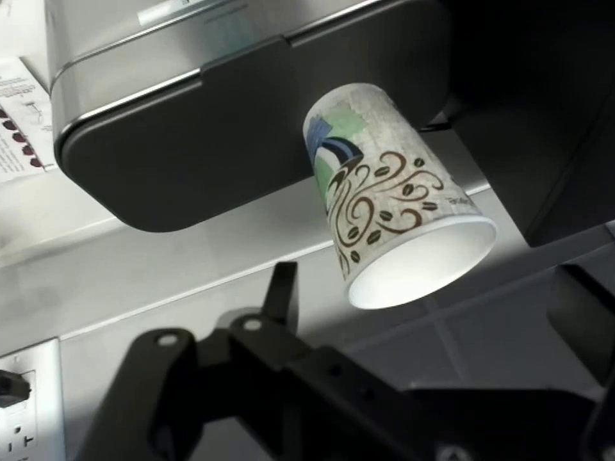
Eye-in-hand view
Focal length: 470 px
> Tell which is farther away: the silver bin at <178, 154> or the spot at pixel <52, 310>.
spot at pixel <52, 310>
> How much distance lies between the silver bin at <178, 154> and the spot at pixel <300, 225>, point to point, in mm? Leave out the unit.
207
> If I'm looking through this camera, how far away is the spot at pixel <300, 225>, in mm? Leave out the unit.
473
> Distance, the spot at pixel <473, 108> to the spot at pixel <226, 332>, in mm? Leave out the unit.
258
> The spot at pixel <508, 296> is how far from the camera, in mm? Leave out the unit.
415
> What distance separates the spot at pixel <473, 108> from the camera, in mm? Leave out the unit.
311
